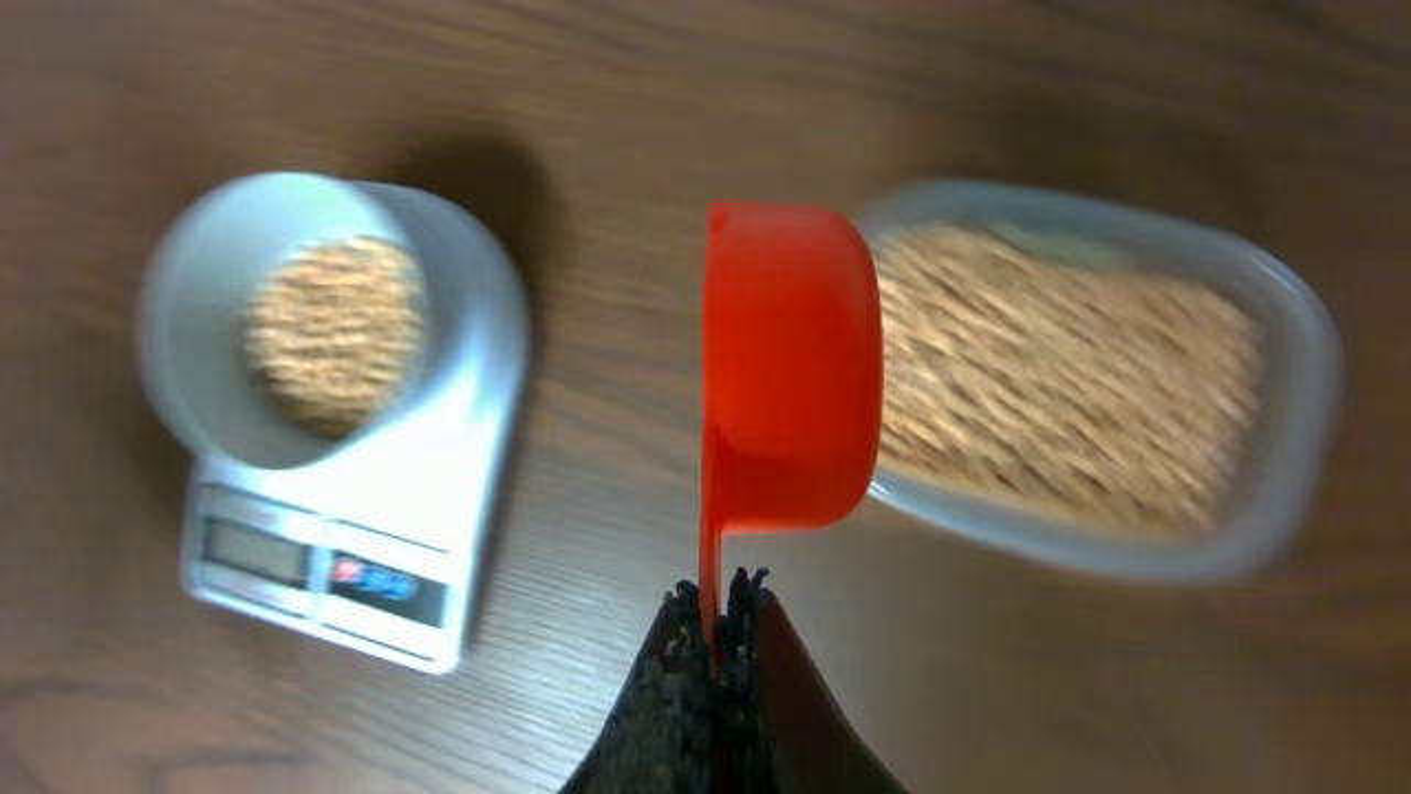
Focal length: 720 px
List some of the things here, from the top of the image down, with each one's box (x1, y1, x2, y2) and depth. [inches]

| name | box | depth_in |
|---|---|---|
| gray bowl | [139, 172, 459, 470] | 11.8 |
| white digital kitchen scale | [141, 174, 529, 673] | 13.3 |
| clear plastic container | [858, 181, 1340, 582] | 9.1 |

